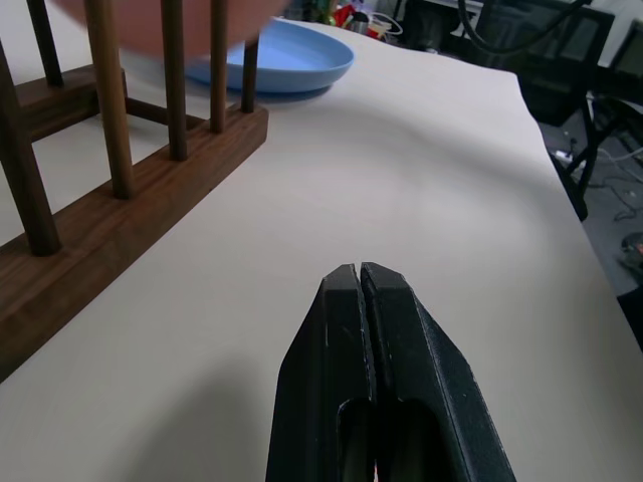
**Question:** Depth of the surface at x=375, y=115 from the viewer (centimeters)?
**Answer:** 35.0 cm

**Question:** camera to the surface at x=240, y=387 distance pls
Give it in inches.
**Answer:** 5.1 in

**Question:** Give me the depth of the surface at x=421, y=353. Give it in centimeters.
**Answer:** 6.5 cm

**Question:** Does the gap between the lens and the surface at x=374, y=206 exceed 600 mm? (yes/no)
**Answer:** No

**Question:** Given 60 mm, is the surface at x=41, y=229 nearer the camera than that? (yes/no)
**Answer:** No

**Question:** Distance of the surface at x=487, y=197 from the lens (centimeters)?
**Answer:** 26.8 cm

